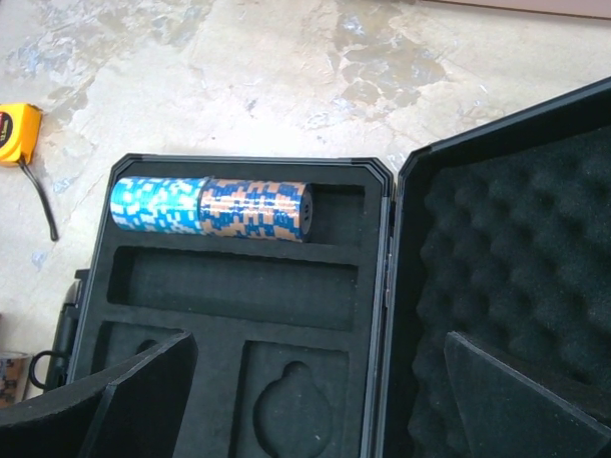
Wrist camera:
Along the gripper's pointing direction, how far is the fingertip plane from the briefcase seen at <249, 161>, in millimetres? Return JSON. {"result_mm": 169}
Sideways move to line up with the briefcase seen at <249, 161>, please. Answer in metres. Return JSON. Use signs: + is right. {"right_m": -0.048}
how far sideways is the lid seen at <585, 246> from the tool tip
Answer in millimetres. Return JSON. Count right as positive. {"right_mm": 112}
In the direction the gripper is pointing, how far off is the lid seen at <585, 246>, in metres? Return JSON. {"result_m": 0.046}
